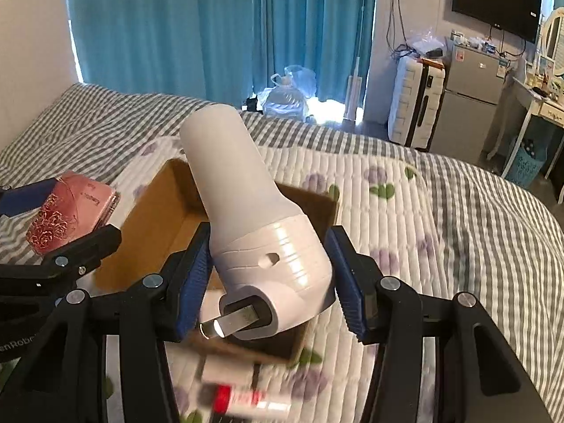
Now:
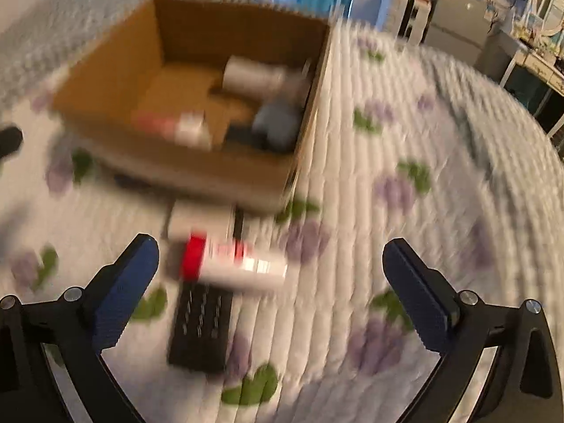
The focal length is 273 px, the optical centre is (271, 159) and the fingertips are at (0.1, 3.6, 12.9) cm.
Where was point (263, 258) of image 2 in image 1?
[274, 400]
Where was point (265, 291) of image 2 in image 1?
[275, 419]
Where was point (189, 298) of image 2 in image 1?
out of view
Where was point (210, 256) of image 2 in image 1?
[233, 403]
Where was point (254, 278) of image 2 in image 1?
[266, 413]
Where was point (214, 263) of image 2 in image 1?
[236, 406]
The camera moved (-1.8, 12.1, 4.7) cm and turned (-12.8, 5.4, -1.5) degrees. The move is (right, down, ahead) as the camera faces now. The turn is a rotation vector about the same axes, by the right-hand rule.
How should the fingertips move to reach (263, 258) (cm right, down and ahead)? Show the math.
Match in image 1: (274, 400)
Lens distortion: too large to triangulate
Depth ≈ 19.2 cm
Right of the camera ≈ -0.6 cm
Down from the camera ≈ 7.3 cm
Offset = (right, down, depth) − fingertips = (-0.6, 7.3, 19.2) − (0.1, 3.6, 12.9) = (-0.7, 3.7, 6.3) cm
Would closing now pinch that exact spot? no
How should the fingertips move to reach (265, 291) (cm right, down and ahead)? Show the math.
Match in image 1: (275, 419)
Lens distortion: too large to triangulate
Depth ≈ 18.9 cm
Right of the camera ≈ -0.5 cm
Down from the camera ≈ 10.0 cm
Offset = (right, down, depth) − fingertips = (-0.5, 10.0, 18.9) − (0.1, 3.6, 12.9) = (-0.6, 6.4, 6.0) cm
Would closing now pinch that exact spot? no
